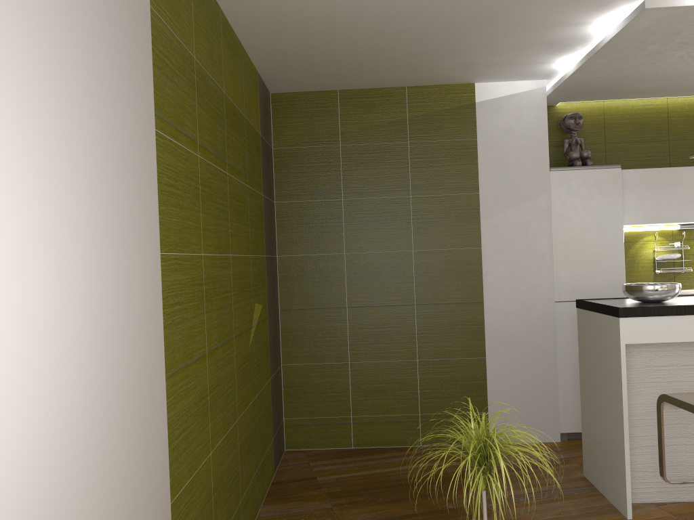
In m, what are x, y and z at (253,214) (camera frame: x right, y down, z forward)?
(-0.58, -0.28, 3.72)

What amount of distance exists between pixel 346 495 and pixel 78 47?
3.04 metres

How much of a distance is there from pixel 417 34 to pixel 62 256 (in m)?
2.74

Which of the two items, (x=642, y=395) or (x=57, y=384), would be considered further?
(x=642, y=395)

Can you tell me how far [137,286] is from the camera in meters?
1.79

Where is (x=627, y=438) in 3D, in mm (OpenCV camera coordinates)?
(1502, 955, 3214)

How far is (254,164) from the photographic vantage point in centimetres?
382

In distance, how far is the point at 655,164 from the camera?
4989mm

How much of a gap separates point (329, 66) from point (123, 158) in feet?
8.44

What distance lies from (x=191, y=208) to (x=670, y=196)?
387 centimetres

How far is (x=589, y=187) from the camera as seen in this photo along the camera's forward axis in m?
4.55

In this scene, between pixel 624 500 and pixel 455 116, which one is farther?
pixel 455 116

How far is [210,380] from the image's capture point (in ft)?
8.41

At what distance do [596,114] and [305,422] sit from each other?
3.46m

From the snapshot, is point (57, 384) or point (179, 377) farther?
point (179, 377)

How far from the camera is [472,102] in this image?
4.57 metres

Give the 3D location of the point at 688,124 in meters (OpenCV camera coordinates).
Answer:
(2.83, -1.12, 4.98)

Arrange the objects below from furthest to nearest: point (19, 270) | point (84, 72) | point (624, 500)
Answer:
1. point (624, 500)
2. point (84, 72)
3. point (19, 270)

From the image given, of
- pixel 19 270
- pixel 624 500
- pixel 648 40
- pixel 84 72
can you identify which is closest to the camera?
pixel 19 270

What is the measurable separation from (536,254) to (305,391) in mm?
2047

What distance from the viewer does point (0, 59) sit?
1.15m

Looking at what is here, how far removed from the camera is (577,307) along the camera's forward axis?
3.84 metres

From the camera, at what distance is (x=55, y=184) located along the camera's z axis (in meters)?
1.34
